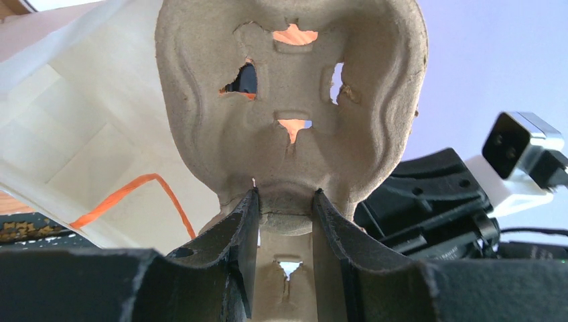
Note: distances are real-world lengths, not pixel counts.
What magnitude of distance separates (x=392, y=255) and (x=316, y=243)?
0.040 metres

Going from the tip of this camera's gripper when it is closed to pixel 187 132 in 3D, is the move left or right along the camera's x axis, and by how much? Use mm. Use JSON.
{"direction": "left", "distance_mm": 41}

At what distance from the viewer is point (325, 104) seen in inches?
5.45

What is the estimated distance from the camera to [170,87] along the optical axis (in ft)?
0.373

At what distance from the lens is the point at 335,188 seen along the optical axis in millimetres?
141

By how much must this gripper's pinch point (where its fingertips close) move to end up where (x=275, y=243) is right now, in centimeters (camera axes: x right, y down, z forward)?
(-0.6, 2.6, 0.8)

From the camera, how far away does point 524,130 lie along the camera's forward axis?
0.659 ft

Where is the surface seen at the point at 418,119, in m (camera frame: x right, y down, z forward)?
(0.330, -0.114, 0.738)

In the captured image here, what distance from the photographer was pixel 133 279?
0.104 ft

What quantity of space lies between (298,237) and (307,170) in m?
0.041

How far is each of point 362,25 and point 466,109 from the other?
701 mm

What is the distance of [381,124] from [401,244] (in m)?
0.133

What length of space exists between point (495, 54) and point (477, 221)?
0.647m

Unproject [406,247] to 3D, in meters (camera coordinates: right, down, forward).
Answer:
(0.089, 0.063, 0.219)

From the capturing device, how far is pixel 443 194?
0.203 metres

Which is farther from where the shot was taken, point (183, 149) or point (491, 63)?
point (491, 63)

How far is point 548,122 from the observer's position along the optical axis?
24.14 inches

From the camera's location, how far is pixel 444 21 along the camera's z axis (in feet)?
2.351

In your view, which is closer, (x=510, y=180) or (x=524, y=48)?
(x=510, y=180)

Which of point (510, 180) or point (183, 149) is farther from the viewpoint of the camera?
point (510, 180)

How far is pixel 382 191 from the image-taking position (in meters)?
0.217

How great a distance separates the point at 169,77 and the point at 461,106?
74.9cm

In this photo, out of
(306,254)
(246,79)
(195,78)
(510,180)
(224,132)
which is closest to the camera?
(195,78)

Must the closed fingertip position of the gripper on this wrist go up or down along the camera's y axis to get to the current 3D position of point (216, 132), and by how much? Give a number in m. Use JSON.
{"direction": "up", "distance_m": 0.032}

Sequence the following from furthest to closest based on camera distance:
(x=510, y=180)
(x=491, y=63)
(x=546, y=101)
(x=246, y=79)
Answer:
1. (x=491, y=63)
2. (x=546, y=101)
3. (x=246, y=79)
4. (x=510, y=180)

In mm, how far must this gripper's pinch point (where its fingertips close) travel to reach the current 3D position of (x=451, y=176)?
136

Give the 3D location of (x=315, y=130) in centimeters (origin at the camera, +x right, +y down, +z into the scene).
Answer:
(1.3, -1.7, 14.5)
